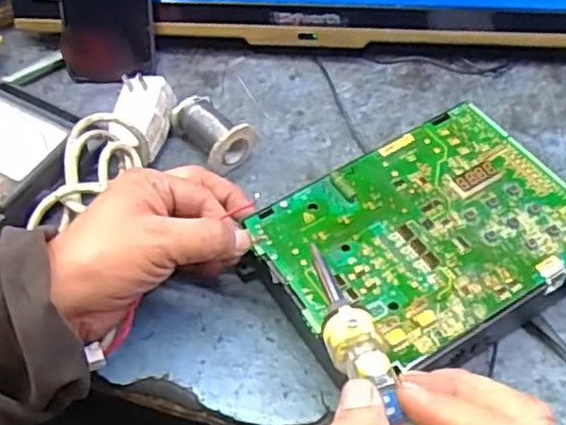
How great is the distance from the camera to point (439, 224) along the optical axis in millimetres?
461

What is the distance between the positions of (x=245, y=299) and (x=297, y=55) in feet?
0.84

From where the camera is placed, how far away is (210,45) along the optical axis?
637 mm

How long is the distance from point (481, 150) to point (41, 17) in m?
0.40

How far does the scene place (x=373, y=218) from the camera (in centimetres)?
46.8

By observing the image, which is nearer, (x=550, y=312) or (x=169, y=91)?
(x=550, y=312)

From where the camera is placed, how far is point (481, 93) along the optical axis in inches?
24.42

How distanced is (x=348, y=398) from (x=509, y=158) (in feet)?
0.88

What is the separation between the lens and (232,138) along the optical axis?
54.0 cm

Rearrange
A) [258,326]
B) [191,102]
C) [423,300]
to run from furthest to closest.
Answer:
[191,102]
[258,326]
[423,300]

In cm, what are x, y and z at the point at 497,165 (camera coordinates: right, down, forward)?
(14.7, -3.2, 48.5)

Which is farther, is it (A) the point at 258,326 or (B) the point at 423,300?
(A) the point at 258,326

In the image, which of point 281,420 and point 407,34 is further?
point 407,34

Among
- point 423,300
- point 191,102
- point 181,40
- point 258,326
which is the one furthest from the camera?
point 181,40

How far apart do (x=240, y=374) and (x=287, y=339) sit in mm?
40

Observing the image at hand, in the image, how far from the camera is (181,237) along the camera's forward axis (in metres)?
0.41

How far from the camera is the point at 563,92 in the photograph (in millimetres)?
622

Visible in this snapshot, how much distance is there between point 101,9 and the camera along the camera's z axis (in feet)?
3.10

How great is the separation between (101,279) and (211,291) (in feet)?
0.36

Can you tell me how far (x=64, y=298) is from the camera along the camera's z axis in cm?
40.6

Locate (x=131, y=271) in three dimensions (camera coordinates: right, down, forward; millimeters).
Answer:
(-87, 34, 403)

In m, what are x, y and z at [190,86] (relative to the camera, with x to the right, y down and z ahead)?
(-0.083, -0.113, 0.622)

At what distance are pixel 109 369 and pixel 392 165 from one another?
237mm
